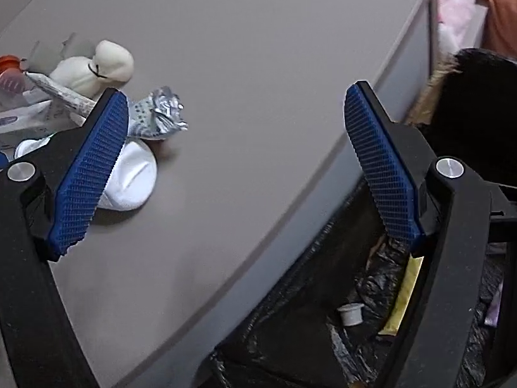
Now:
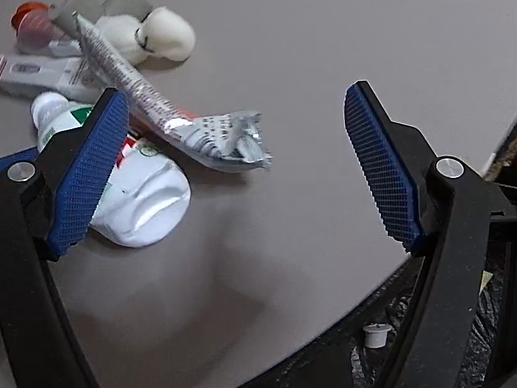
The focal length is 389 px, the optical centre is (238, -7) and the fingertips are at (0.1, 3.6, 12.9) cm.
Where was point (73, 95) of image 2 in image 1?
[45, 124]
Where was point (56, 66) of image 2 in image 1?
[30, 112]
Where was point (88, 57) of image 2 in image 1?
[53, 97]
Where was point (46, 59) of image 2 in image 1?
[21, 109]
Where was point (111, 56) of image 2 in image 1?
[65, 95]
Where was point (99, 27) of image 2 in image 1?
[57, 71]
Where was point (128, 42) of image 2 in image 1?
[84, 73]
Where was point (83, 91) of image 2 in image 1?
[57, 122]
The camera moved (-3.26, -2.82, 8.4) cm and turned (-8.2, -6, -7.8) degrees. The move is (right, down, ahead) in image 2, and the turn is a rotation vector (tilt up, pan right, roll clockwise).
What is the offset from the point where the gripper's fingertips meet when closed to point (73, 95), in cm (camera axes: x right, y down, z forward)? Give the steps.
Match in image 1: (45, 124)
Lens distortion: too large to triangulate
Estimated depth ≈ 24.9 cm
Right of the camera ≈ -11.5 cm
Down from the camera ≈ 7.2 cm
Offset = (right, down, depth) - fingertips = (-11.5, 7.2, 24.9) - (0.1, 3.6, 12.9) = (-11.6, 3.6, 12.0) cm
Between the fingers? no
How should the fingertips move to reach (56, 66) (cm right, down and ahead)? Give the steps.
Match in image 1: (30, 112)
Lens distortion: too large to triangulate
Estimated depth ≈ 27.2 cm
Right of the camera ≈ -14.0 cm
Down from the camera ≈ 5.6 cm
Offset = (right, down, depth) - fingertips = (-14.0, 5.6, 27.2) - (0.1, 3.6, 12.9) = (-14.1, 2.0, 14.3) cm
Between the fingers? no
